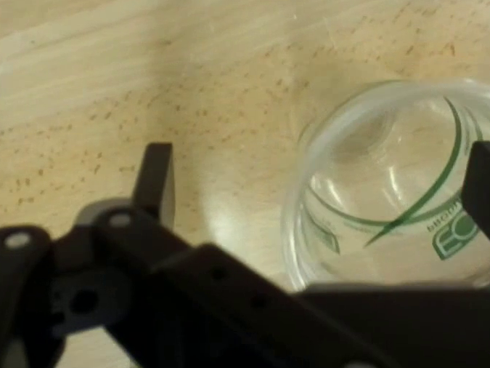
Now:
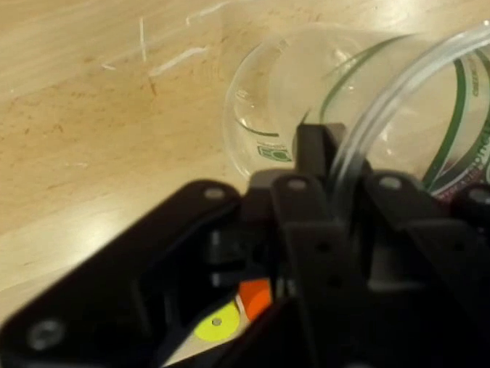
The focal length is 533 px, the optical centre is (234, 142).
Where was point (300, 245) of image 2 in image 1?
on the gripper
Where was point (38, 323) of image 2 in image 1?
on the gripper
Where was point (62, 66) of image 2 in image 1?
out of view
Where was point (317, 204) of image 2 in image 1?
on the gripper
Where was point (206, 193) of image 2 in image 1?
on the gripper
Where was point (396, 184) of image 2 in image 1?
on the gripper
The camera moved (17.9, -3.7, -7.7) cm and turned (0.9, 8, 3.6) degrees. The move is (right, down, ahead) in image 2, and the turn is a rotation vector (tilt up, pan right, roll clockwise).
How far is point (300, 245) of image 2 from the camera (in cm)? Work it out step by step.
In image 1: it moves with the camera, so can't triangulate
Depth ≈ 9.8 cm
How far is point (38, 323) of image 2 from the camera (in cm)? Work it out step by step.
In image 1: it moves with the camera, so can't triangulate
Depth ≈ 8.4 cm
